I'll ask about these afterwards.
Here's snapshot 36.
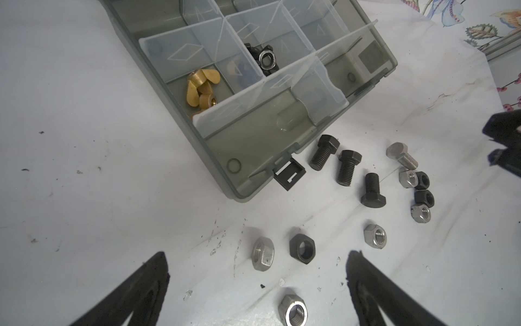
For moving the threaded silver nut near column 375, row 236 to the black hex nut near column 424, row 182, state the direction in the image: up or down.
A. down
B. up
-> B
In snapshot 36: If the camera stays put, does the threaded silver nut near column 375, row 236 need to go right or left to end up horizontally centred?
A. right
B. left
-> B
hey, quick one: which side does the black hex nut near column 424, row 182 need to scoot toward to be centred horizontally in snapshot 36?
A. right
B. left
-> B
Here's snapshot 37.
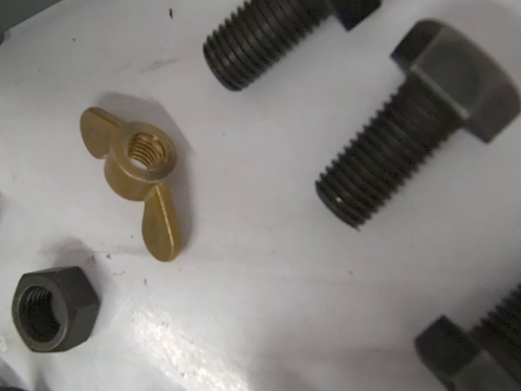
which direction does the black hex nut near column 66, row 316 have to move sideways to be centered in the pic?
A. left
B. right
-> B
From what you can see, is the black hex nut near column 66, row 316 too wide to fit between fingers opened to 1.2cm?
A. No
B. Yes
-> B
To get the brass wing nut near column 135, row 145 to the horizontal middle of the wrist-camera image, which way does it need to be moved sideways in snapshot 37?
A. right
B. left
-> A
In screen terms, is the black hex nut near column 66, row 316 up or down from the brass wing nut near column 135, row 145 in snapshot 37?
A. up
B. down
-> B
